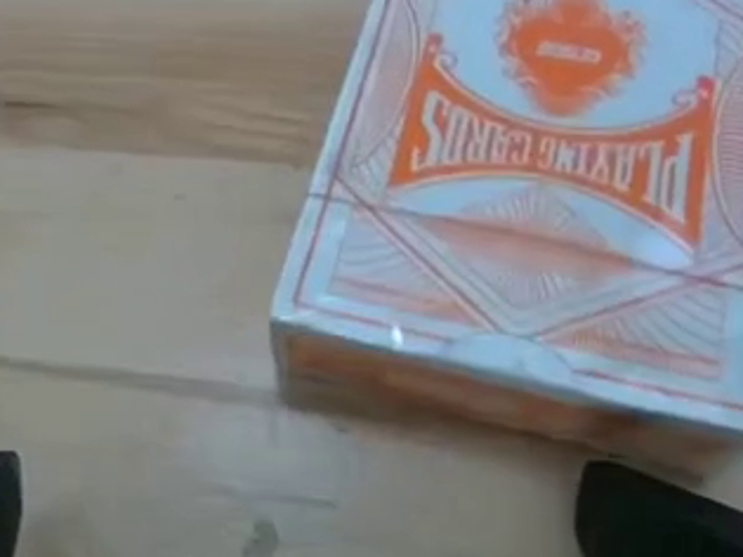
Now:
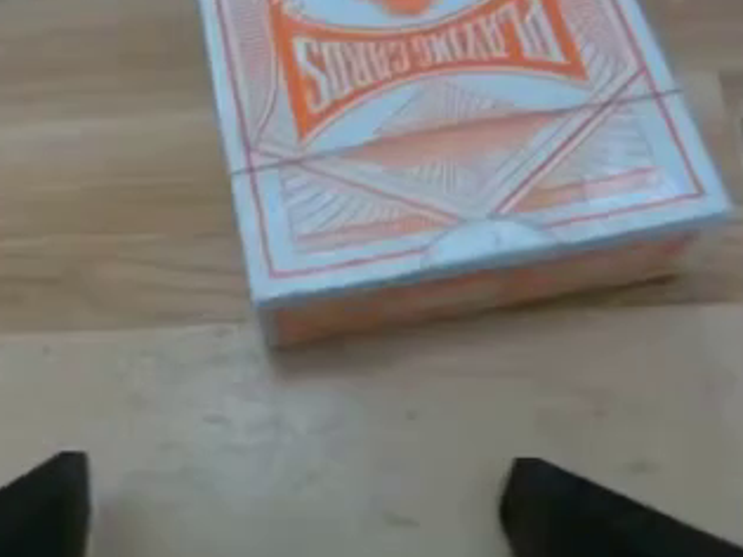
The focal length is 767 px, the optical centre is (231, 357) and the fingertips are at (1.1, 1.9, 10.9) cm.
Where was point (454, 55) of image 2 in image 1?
[574, 169]
